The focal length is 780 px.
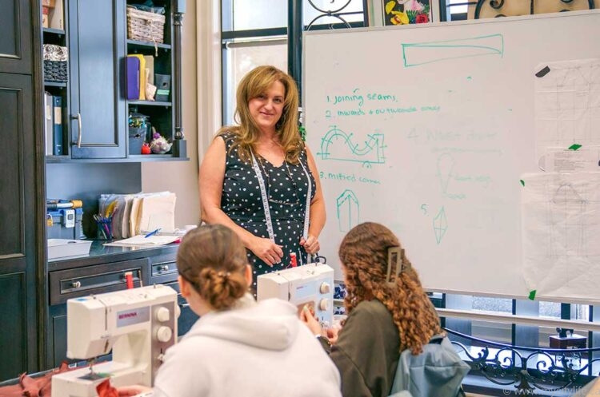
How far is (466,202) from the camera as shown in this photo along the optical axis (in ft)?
10.2

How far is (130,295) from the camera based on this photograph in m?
1.87

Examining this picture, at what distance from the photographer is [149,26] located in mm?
4133

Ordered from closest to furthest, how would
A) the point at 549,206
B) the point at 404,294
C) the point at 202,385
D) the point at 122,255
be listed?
1. the point at 202,385
2. the point at 404,294
3. the point at 549,206
4. the point at 122,255

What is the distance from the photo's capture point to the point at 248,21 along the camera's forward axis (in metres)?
4.99

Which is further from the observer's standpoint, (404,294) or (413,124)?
(413,124)

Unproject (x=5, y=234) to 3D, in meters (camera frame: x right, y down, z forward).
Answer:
(-1.21, 0.15, 3.20)

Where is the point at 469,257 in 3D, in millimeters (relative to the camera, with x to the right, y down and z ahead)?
(674, 236, 3111)

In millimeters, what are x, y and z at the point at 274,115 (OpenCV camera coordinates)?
(-96, -308, 2891)

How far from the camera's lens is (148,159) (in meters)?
4.16

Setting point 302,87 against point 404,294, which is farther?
point 302,87

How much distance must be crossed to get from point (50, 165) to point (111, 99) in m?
0.46

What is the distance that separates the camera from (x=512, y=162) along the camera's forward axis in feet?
9.97

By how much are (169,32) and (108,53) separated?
19.4 inches

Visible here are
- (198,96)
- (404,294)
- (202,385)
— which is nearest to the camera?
(202,385)

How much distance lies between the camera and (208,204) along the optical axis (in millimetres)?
2836

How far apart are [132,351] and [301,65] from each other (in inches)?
85.8

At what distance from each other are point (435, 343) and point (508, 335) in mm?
2375

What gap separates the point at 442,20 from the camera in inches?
135

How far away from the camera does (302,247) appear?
2.95 meters

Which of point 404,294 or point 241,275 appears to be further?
point 404,294

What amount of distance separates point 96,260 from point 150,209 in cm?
71

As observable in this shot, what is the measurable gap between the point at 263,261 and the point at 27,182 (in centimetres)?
113
